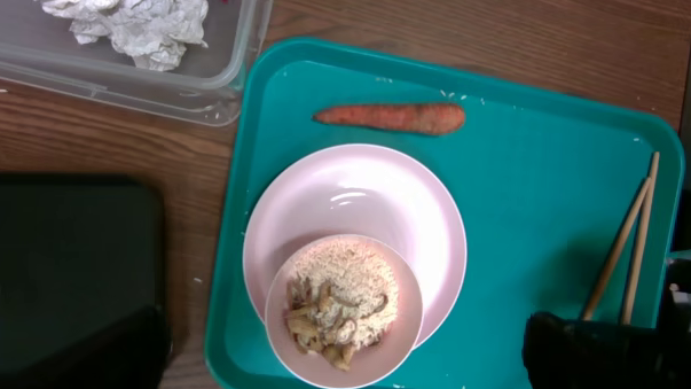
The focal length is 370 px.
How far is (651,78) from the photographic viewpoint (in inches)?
14.13

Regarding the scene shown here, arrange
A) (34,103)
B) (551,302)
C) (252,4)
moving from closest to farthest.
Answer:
1. (252,4)
2. (34,103)
3. (551,302)

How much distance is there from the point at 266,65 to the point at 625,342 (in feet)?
1.081

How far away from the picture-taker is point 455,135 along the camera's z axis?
1.088 feet

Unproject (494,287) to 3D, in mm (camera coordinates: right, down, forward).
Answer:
(138, 86, 343)

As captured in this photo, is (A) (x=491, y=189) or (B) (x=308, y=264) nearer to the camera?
(B) (x=308, y=264)

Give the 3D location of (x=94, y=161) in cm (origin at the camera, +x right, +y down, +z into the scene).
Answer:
(-20.0, -2.6, 29.6)

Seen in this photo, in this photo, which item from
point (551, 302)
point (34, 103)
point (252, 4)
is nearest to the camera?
point (252, 4)

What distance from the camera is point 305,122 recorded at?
313mm

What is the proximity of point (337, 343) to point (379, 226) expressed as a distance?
0.334 ft

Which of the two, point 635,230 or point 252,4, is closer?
point 252,4

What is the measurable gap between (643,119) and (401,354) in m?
0.309

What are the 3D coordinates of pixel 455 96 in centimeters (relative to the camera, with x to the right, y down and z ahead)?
(9.8, -8.7, 33.0)

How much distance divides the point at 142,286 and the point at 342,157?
191 mm

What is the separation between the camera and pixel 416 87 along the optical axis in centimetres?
32.5

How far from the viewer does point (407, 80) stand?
32.2 cm

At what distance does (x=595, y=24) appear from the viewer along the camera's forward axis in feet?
1.145

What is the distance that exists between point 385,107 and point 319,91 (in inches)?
2.28

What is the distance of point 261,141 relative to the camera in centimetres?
30.9

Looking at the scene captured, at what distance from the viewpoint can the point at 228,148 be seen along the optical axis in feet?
1.011

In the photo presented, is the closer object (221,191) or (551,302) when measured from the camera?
(221,191)

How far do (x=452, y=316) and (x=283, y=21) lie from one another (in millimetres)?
297

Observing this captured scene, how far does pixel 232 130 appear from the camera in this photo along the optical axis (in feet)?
1.009
